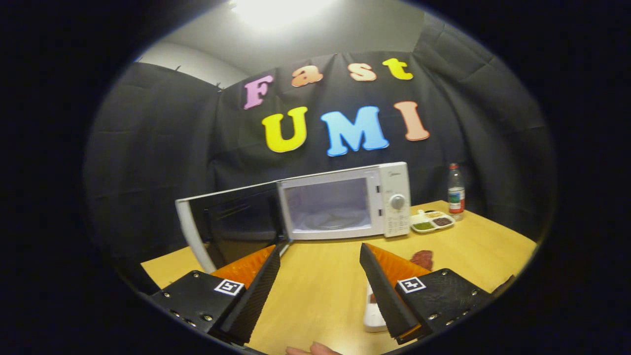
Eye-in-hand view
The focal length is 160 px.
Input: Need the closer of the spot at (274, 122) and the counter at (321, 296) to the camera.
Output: the counter at (321, 296)
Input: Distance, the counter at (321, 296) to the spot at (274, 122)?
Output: 104.4 cm
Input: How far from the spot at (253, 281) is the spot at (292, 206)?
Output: 45.0 cm
